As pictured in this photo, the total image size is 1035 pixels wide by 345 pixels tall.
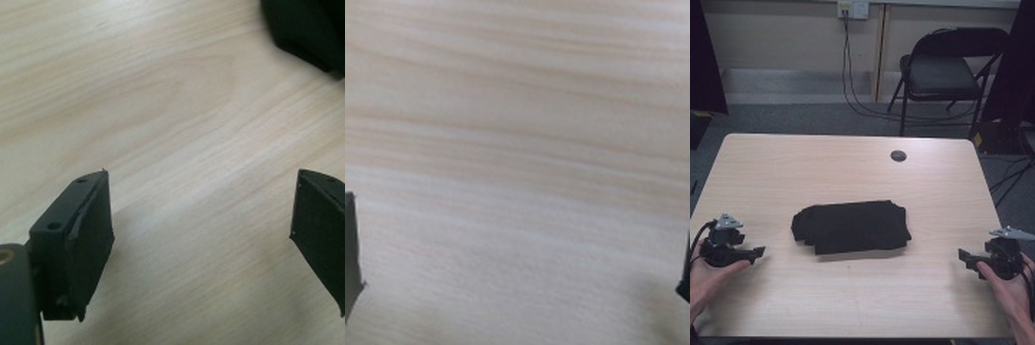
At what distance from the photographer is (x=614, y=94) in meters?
0.172

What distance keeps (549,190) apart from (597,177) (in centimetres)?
1.7

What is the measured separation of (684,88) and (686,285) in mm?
90

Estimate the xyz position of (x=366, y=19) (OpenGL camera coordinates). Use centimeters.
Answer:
(-6.8, 6.9, -20.0)

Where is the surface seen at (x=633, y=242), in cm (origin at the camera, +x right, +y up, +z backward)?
(3.6, -2.2, -14.6)

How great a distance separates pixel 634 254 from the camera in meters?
0.144

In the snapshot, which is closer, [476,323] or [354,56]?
[476,323]

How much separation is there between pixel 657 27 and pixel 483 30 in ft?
0.230

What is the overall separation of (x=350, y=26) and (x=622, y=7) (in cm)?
11.8

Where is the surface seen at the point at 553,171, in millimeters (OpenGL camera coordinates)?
(12, 0, -159)

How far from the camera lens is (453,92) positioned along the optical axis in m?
0.177

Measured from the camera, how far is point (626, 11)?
191mm

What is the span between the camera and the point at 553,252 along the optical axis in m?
0.145

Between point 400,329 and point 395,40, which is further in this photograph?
point 395,40

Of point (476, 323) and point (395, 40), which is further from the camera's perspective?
point (395, 40)

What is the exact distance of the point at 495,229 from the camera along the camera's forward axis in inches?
5.90

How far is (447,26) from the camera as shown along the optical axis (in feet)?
0.640

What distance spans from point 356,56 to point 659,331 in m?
0.157

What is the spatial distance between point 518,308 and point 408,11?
13.9cm

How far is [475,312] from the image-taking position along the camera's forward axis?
13.7 centimetres

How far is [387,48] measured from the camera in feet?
0.627
